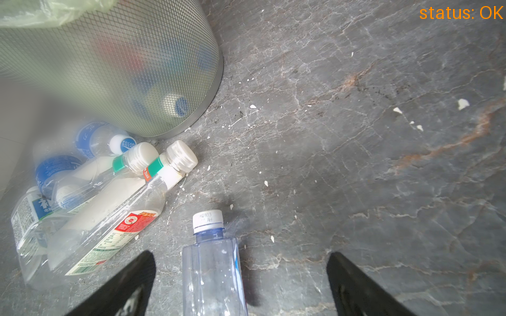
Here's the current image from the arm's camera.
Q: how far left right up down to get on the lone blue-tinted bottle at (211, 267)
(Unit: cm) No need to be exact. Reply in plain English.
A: 2 centimetres to the left and 6 centimetres down in the end effector's frame.
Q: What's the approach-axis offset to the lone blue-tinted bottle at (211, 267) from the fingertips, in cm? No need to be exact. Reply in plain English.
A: Approx. 4 centimetres.
